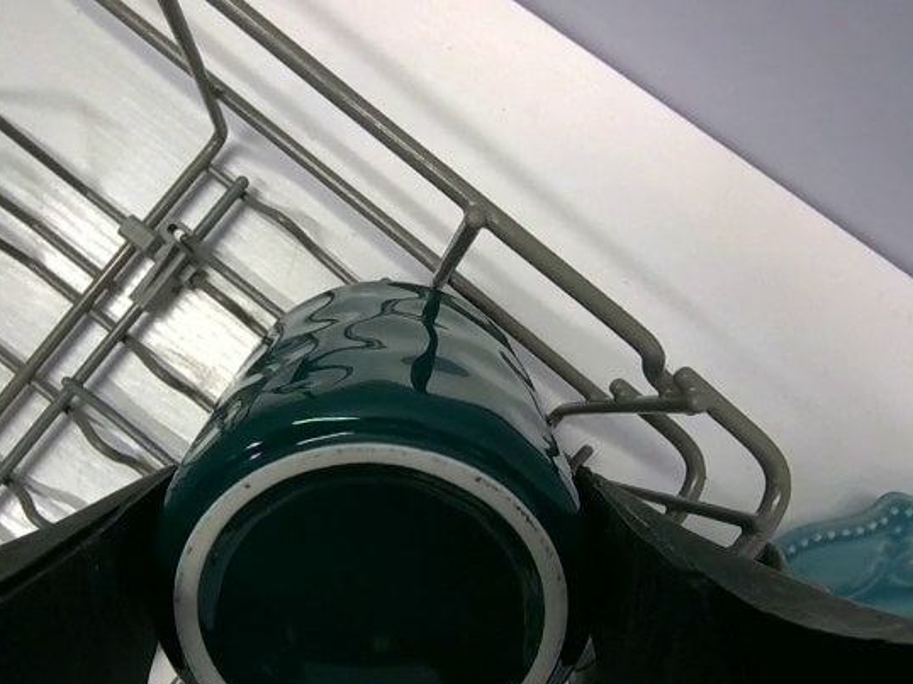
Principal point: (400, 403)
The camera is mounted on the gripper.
> Hey, could you tell me where the dark teal mug sits relative to the gripper camera? Give me x, y, z in cm, with the axes defined as x right, y down, z forward.
(-0.5, 2.2, 10.5)
